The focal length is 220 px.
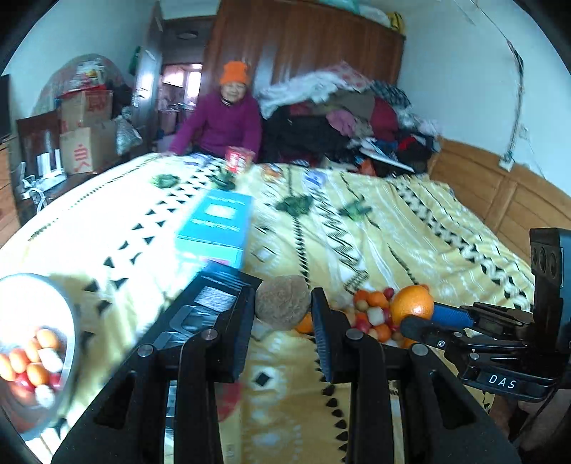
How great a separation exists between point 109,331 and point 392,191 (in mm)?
1262

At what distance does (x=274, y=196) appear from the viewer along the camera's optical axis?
79.4cm

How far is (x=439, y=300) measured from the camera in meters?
0.434

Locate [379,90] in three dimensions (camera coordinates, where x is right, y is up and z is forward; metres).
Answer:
(0.812, 1.269, 1.453)

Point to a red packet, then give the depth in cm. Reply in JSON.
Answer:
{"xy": [237, 159], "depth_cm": 92.0}

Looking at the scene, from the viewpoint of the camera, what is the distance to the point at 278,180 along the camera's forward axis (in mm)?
960

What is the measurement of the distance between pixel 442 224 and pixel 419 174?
0.602 meters

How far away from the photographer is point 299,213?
70.4 cm

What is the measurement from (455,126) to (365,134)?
0.695 meters

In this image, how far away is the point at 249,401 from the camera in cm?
20.8

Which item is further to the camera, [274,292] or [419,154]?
[419,154]

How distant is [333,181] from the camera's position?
1146 mm

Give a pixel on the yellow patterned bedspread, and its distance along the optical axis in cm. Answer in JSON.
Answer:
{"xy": [357, 221], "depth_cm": 75.7}

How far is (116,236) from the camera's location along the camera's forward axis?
15.58 inches

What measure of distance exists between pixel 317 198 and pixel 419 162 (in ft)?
3.217

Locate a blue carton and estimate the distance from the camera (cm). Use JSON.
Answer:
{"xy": [218, 228], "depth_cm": 26.1}

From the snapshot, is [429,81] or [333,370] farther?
[429,81]

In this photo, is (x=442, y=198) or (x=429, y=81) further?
(x=429, y=81)

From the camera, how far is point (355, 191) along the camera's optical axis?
1067 mm

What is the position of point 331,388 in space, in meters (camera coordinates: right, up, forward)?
(0.062, -0.199, 0.237)

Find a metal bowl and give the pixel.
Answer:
(68, 307)
